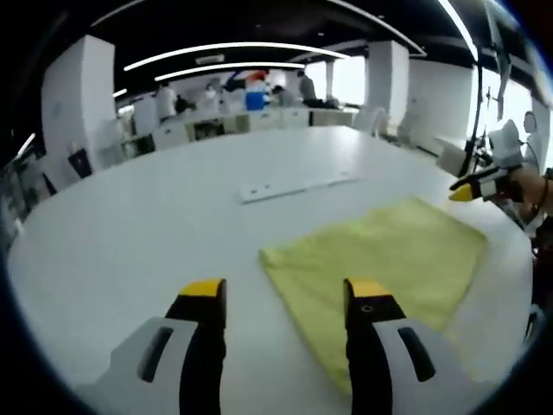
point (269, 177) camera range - 41.6 centimeters.
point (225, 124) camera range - 411.3 centimeters.
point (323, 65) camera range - 469.9 centimeters.
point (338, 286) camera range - 18.1 centimeters.
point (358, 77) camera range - 389.9 centimeters.
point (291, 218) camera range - 29.4 centimeters.
